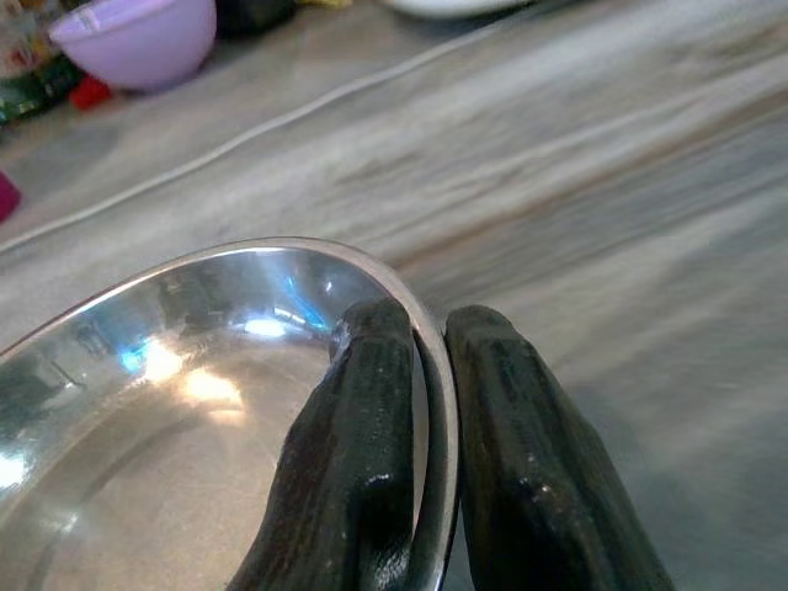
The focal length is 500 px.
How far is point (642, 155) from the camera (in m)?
0.194
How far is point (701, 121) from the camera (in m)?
0.199
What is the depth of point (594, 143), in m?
0.208
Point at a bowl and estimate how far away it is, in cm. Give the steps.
Location: (132, 43)
Endpoints: (58, 45), (212, 45)
Span in the image = 212 - 58 = 154 px
Actual span ≈ 11.6 cm
Distance from the camera = focal length * actual span / span in the image = 500 * 11.6 / 154 = 37.7 cm
